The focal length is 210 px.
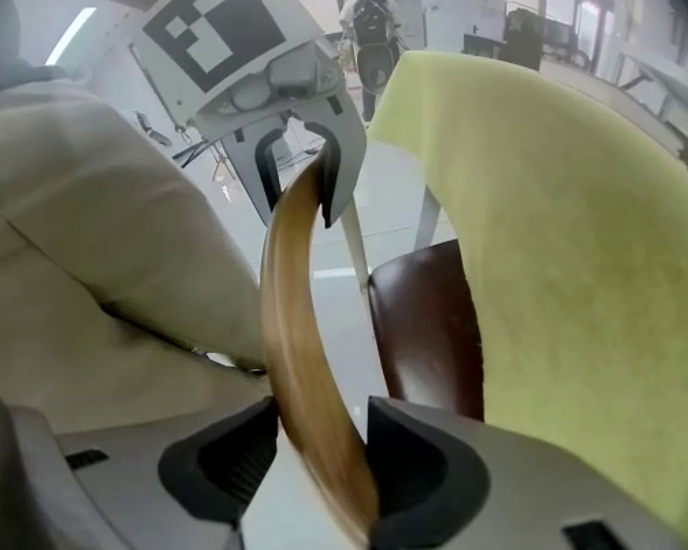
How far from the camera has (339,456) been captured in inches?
2.81

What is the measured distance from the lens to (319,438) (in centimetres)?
7.4

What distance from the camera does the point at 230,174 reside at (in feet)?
6.59

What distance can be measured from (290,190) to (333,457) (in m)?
0.17

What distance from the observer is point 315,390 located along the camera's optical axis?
0.09m

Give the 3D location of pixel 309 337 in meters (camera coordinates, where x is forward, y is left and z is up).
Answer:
(0.098, 0.017, -0.031)

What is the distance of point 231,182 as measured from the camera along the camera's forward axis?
79.39 inches

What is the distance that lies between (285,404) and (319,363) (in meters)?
0.03

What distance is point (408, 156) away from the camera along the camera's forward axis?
1.64m

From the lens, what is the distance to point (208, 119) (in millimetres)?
114

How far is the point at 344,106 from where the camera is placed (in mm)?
124

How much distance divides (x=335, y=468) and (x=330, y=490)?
0.041ft

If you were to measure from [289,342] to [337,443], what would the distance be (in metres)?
0.05

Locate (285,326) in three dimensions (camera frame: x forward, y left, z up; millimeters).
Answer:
(96, 29, -25)

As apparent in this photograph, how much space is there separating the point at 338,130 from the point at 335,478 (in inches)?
7.98

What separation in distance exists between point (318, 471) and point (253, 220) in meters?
1.81

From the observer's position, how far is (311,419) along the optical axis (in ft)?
0.26

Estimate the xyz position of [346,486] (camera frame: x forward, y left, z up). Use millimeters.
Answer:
(65, -4, -93)
